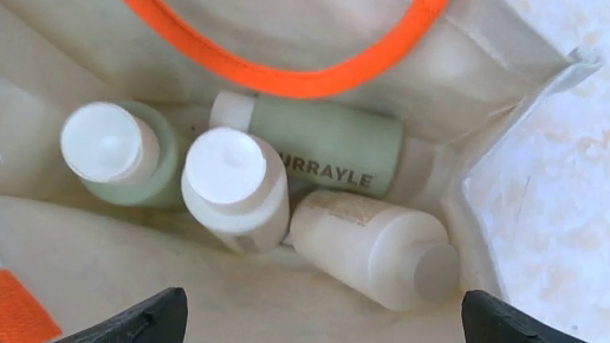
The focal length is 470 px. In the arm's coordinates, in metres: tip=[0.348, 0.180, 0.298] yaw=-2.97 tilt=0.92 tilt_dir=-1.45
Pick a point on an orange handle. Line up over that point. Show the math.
Orange handle: at (279, 84)
Spot straight below the gripper: (308, 267)
Error right in the image ≈ -0.021 m
Error up in the image ≈ 0.117 m
Image right, in the arm's axes = (cos(yaw), sin(yaw)) = (cos(-2.97), sin(-2.97)) = (-0.985, -0.171)
Image up, in the arm's axes = (-sin(yaw), cos(yaw)) = (0.171, -0.985)
Move = error right × image right + error up × image up = -0.021 × (-0.985, -0.171) + 0.117 × (0.171, -0.985) = (0.041, -0.112) m
Goal = tip + move = (0.348, 0.180) + (0.041, -0.112) = (0.389, 0.068) m
Distance to move = √(0.041² + (-0.112)²) = 0.119 m
Lined up to begin with (within 0.02 m)? 0.119 ≥ 0.02, so no
